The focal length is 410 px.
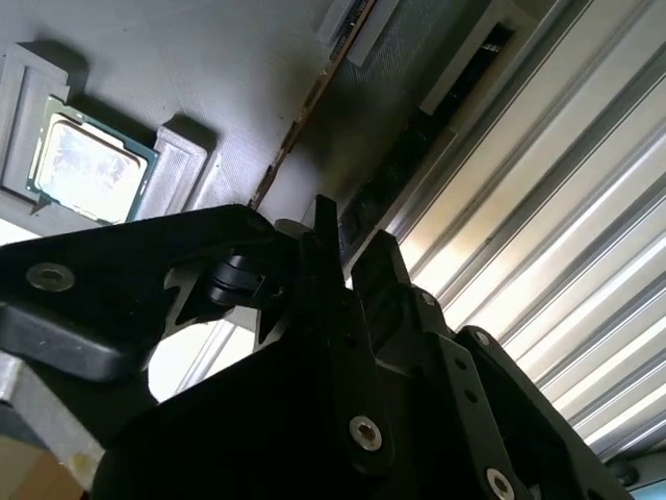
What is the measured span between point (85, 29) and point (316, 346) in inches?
4.95

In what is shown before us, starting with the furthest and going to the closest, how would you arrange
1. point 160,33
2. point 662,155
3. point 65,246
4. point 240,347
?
point 240,347, point 662,155, point 160,33, point 65,246

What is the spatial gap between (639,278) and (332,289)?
0.550ft

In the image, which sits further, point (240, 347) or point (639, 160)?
point (240, 347)

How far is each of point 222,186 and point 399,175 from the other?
0.217ft

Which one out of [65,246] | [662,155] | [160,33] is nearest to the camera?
[65,246]

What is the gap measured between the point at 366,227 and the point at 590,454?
0.099m

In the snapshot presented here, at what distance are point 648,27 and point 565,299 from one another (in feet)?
0.369

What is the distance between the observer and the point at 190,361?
0.209 m

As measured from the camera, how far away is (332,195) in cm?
15.7

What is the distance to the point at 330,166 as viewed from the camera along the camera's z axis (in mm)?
151

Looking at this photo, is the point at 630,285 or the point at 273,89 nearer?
the point at 273,89

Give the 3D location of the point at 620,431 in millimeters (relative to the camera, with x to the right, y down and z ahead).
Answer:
(169, 107, 238)

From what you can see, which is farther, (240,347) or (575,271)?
(240,347)

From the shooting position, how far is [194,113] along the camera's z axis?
0.463 feet

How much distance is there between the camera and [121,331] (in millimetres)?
66

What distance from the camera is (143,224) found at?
0.090m

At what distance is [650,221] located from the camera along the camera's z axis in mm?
173

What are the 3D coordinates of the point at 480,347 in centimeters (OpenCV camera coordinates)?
(3.8, 2.5, 10.6)

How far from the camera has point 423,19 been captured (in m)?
0.128

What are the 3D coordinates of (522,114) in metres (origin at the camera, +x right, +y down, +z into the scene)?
(0.071, -0.050, 0.151)

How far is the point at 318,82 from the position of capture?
13.6 cm

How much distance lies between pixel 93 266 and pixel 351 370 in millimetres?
50
